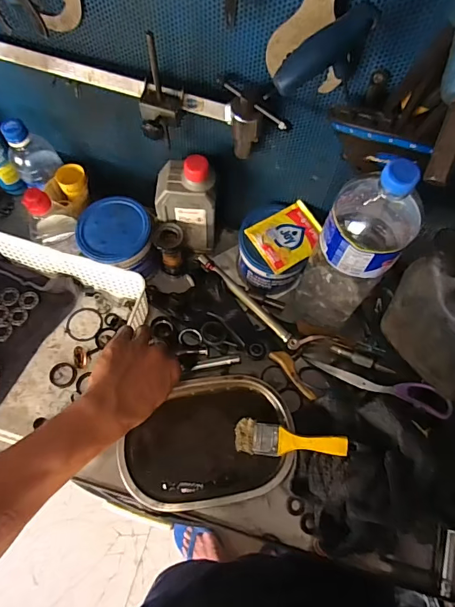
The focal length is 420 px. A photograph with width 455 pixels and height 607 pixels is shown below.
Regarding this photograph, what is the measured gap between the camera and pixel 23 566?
1.224m

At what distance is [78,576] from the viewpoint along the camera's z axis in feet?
3.988

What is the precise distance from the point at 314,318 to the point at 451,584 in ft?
1.168

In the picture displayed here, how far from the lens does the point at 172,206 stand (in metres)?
0.557

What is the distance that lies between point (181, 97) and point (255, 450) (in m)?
0.430

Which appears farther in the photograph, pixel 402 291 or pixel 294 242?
pixel 294 242

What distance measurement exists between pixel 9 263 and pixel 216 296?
315 millimetres

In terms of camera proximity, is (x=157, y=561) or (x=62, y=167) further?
(x=157, y=561)

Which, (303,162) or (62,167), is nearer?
(303,162)

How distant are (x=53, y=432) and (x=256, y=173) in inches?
16.03

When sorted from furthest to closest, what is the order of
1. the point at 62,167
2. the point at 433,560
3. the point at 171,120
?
the point at 62,167 > the point at 433,560 > the point at 171,120

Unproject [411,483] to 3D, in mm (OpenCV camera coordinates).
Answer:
(213, 208, 488)

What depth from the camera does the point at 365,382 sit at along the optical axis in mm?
572

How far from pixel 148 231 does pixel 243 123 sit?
199mm

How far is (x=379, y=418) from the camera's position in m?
0.522

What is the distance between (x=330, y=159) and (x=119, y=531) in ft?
4.014

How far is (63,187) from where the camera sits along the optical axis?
0.608 metres

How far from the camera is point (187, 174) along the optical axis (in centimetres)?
51.7

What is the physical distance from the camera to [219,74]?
1.478 feet

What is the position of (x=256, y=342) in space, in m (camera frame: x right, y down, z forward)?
(0.040, 0.055, 0.583)

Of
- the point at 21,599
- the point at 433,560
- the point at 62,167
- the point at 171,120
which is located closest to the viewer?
the point at 171,120

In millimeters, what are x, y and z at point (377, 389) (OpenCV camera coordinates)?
(202, 116, 566)

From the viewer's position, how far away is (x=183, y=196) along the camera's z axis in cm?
53.8
